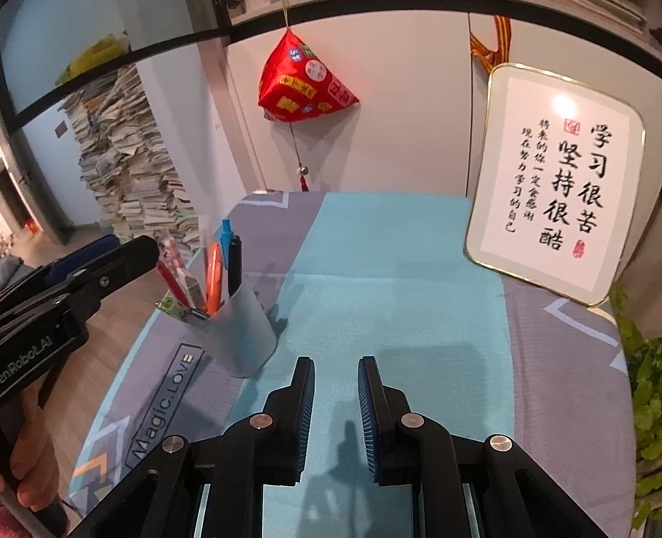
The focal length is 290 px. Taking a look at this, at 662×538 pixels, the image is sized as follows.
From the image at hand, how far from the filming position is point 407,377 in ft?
0.773

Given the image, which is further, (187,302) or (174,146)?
(174,146)

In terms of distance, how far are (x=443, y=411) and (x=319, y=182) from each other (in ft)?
2.034

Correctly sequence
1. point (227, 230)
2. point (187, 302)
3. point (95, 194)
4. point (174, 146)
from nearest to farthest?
point (187, 302)
point (227, 230)
point (174, 146)
point (95, 194)

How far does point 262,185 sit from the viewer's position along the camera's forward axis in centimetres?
77.1

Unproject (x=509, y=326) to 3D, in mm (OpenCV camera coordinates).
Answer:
(178, 55, 248)

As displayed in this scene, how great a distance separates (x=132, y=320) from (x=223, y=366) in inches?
46.39

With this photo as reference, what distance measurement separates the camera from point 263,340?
26.1cm

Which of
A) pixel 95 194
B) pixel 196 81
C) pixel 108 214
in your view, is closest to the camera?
pixel 196 81

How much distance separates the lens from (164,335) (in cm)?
31.5

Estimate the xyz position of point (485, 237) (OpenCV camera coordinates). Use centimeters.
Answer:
(17.4, -3.8, 29.7)

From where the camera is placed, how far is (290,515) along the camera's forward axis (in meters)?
0.162

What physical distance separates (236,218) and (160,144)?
0.596 metres

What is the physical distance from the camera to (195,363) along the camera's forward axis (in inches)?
11.04

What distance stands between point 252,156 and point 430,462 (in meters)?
0.775

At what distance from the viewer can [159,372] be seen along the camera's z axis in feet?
0.907

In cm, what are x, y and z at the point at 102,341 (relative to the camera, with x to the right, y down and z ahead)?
(-108.6, 31.9, 103.5)

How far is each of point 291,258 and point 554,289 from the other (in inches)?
12.81

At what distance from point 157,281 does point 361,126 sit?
1.195 meters

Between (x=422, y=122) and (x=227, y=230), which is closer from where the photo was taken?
(x=227, y=230)

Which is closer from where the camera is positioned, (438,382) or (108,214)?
(438,382)

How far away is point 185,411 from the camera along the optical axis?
23.9 cm

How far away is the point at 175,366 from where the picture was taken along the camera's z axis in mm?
280
